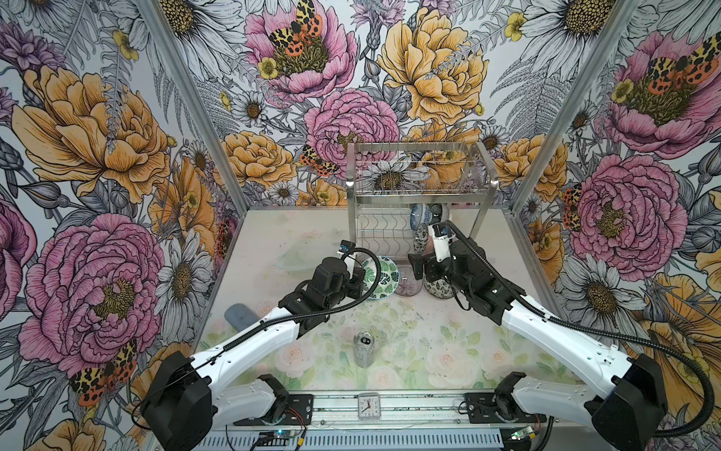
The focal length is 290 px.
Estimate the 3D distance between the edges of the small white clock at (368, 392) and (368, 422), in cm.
6.6
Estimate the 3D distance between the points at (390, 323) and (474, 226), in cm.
39.9
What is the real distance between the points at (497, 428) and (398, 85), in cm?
100.4
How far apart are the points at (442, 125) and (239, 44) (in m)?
0.663
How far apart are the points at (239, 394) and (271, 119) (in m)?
0.811
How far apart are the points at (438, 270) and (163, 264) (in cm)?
73.4
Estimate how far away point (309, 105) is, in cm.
92.5
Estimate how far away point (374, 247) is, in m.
1.048
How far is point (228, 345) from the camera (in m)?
0.466
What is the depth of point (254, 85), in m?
0.875
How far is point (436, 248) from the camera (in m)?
0.688
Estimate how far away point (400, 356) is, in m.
0.846
